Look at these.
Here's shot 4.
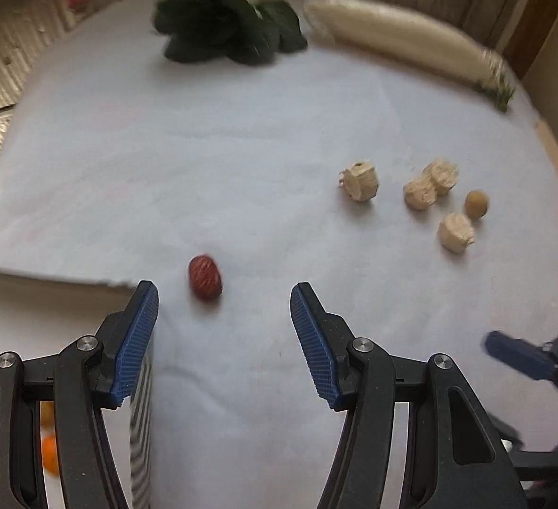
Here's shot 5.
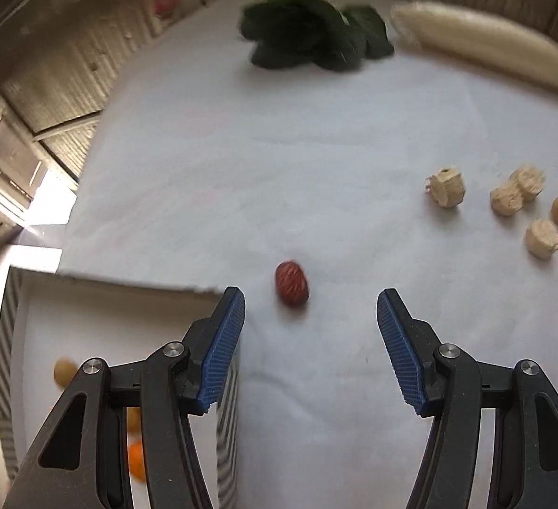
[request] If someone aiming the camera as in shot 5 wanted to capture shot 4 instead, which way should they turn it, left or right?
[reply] right
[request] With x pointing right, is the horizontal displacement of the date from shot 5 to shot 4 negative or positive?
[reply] negative
